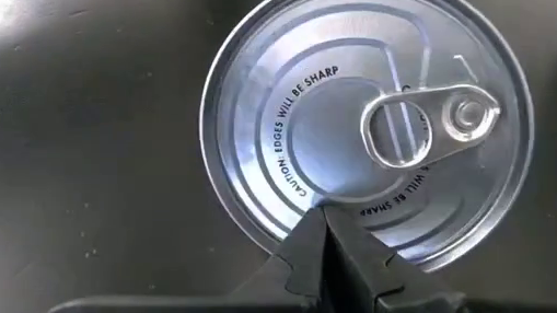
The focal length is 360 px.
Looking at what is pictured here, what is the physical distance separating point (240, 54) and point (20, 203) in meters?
0.105

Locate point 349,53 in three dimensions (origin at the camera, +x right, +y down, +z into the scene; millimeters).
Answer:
(21, -31, 105)

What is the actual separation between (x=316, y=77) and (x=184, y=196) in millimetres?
67

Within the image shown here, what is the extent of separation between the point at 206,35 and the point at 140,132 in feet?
0.175

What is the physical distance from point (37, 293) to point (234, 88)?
0.330 feet

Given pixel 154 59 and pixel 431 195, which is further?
pixel 154 59

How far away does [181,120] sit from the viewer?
0.148m

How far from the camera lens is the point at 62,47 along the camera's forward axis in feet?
0.551

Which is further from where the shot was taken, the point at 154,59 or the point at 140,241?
the point at 154,59

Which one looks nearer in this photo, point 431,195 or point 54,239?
point 431,195

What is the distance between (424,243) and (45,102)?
16.2 cm

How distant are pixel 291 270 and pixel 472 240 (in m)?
0.069

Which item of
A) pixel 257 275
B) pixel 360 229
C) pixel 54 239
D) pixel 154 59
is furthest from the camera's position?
pixel 154 59

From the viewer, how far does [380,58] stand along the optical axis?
10.4cm

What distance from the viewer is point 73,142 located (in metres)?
0.148

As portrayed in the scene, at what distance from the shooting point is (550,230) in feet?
0.389

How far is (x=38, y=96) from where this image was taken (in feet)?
0.520

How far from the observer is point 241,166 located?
114 mm

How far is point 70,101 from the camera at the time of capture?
0.513ft

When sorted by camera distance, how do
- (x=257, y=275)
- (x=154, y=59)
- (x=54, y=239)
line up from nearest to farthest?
(x=257, y=275) < (x=54, y=239) < (x=154, y=59)

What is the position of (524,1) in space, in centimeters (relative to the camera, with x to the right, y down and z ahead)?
(11.2, -7.0, 15.6)

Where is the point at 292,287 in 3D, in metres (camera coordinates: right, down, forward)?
(0.002, 0.022, 0.060)

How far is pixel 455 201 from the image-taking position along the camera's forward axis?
0.105 metres
